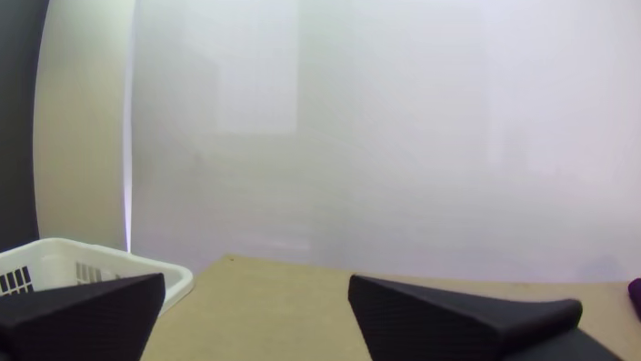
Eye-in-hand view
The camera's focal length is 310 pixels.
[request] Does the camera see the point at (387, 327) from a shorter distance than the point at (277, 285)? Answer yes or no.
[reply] Yes.
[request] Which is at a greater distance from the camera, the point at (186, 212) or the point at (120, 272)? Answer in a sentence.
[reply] The point at (186, 212) is farther.
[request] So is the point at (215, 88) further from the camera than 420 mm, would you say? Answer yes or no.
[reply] Yes.
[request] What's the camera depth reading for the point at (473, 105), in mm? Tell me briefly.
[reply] Looks like 616 mm.
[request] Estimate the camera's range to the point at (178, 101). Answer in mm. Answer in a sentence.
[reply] That's 695 mm.
